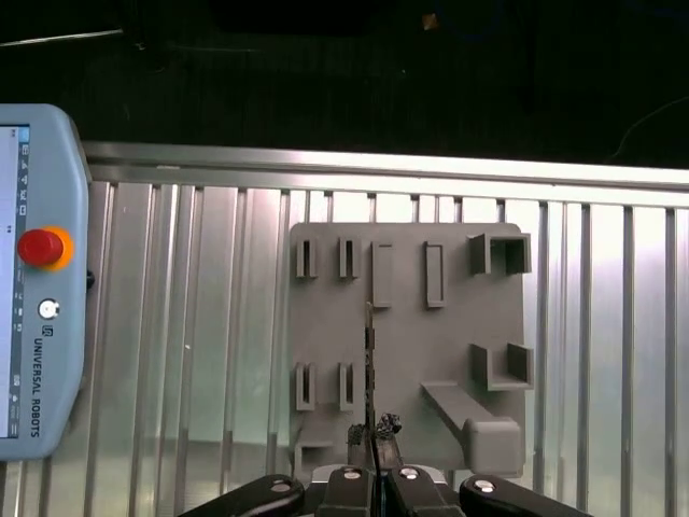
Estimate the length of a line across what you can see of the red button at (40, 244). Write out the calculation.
Physical size ≈ 2.9 cm
Edge pixels: (40, 229), (40, 266)
Size in the image = 266 - 229 = 37 px
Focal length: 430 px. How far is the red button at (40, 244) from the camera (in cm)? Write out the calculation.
Distance from the camera = focal length × physical size / size in the image = 430 × 2.9 / 37 = 33.7 cm
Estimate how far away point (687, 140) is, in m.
1.231
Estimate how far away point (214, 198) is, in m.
0.388
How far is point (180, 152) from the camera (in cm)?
39.0
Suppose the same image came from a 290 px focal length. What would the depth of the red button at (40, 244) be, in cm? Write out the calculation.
Distance from the camera = focal length × physical size / size in the image = 290 × 2.9 / 37 = 22.7 cm
